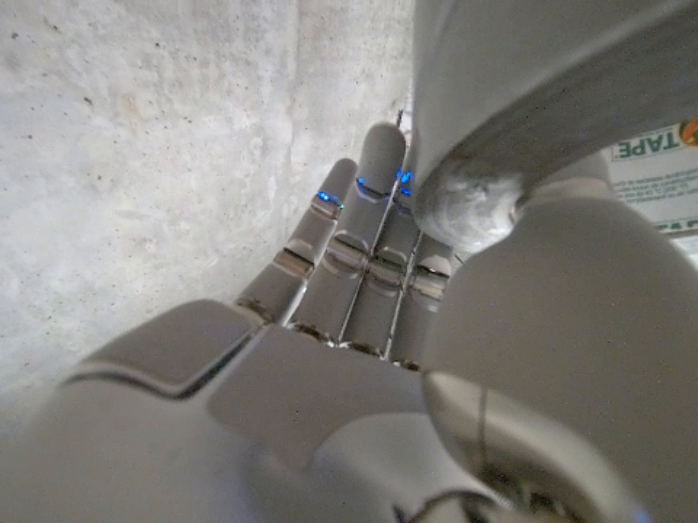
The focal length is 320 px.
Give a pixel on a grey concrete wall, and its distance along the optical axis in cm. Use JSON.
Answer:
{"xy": [95, 161], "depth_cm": 59.4}

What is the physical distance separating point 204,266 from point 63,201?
349 millimetres

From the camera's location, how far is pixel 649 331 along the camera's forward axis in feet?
0.144

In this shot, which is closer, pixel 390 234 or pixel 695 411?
pixel 695 411

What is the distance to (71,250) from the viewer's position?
2.214ft

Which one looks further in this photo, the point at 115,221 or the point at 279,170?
the point at 279,170

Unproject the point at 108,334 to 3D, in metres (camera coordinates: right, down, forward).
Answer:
(-0.611, 0.176, 0.877)

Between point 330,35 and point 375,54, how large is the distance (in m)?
0.146

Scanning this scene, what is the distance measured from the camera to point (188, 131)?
65.2 cm

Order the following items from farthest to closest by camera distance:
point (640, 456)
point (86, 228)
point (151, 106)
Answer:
point (86, 228) → point (151, 106) → point (640, 456)

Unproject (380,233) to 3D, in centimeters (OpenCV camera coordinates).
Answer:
(1.2, -1.0, 12.4)

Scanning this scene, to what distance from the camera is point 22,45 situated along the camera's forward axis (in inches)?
17.96

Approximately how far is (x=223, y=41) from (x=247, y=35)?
4.5 centimetres

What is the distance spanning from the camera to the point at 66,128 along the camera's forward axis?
1.774 ft

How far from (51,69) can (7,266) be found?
348 mm

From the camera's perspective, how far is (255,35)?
23.89 inches

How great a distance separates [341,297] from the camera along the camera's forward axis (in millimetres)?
109

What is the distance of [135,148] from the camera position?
24.34 inches
